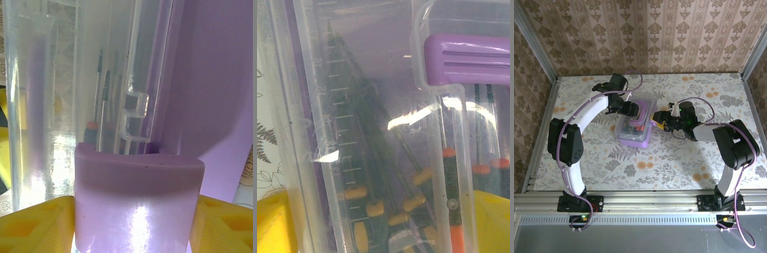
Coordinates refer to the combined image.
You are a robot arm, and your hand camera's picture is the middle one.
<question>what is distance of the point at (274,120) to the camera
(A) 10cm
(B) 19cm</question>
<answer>B</answer>
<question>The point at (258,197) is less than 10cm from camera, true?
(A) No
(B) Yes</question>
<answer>A</answer>
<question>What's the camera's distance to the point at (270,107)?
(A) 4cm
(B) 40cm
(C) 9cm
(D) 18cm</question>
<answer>D</answer>
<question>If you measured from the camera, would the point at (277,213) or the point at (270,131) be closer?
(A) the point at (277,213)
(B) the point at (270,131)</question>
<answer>A</answer>
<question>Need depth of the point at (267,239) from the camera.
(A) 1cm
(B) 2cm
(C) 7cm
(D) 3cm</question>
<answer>C</answer>
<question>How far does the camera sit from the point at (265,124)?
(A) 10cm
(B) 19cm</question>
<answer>B</answer>
